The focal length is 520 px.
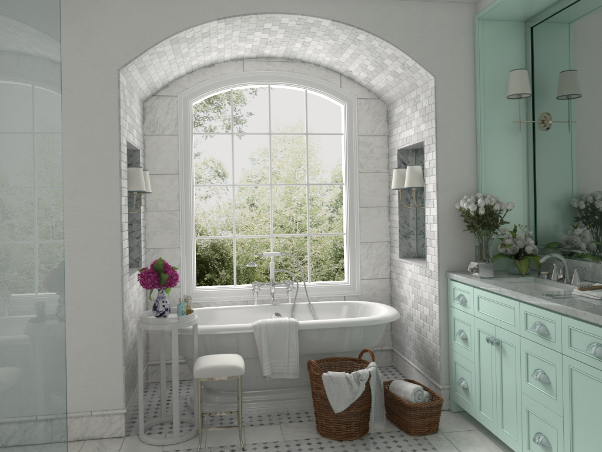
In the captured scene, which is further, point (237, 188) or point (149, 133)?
point (237, 188)

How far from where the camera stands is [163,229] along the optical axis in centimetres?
513

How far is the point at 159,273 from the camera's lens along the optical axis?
12.9 ft

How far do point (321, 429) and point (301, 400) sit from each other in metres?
0.54

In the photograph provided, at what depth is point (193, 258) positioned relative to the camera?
5168 mm

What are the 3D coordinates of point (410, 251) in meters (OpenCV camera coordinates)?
(1.09, 0.47, 5.22)

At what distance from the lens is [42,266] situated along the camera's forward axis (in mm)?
2370

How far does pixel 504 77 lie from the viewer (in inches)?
170

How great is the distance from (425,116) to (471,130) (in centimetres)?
41

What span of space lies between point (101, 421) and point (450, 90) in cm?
376

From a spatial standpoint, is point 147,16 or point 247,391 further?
point 247,391

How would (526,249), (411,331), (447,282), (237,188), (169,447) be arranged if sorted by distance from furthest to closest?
(237,188) → (411,331) → (447,282) → (526,249) → (169,447)

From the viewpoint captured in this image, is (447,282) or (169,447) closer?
(169,447)

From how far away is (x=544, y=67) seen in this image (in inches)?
162

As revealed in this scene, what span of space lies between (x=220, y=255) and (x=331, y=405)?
6.80m

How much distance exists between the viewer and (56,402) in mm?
2545

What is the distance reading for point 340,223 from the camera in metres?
10.6

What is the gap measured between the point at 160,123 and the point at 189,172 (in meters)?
0.56

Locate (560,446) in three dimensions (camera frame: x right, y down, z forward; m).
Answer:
(1.44, 1.34, 2.88)

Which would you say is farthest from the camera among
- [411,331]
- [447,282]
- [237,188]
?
[237,188]

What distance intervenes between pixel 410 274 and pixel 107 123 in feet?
9.73

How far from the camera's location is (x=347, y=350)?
437 centimetres

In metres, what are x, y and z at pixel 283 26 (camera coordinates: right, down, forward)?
(-0.15, -1.49, 4.39)
